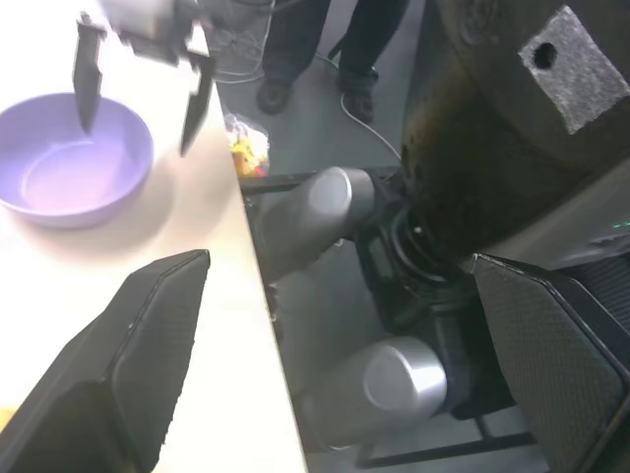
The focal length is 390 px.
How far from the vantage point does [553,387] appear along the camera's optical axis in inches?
2.76

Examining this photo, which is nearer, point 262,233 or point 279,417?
point 279,417

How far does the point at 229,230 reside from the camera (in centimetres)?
36.2

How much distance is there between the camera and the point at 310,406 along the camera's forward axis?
19.00 inches

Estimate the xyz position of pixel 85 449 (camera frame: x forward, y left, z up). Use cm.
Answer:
(5.5, 3.3, -3.0)

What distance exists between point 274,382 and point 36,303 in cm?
19.8

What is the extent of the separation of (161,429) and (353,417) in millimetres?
388

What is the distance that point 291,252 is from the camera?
53.8cm

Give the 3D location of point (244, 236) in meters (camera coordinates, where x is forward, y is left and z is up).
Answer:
(0.362, 0.065, 0.000)

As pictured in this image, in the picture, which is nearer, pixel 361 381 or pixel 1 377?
pixel 1 377

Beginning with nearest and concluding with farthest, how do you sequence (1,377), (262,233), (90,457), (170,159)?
1. (90,457)
2. (1,377)
3. (170,159)
4. (262,233)

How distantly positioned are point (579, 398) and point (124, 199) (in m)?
0.337

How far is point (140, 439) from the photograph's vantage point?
6.2 centimetres

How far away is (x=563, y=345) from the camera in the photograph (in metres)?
0.069

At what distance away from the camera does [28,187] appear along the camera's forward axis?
0.343 meters

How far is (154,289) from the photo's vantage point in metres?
0.071

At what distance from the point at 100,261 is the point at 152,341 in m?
0.301

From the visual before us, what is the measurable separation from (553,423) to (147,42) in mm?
318

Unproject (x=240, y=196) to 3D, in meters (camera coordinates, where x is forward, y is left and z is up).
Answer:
(0.385, 0.073, 0.039)

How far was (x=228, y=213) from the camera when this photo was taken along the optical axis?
0.371 metres

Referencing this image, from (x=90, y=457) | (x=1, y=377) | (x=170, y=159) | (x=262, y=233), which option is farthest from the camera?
(x=262, y=233)

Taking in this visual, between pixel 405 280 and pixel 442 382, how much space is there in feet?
0.366

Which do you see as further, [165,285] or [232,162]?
[232,162]
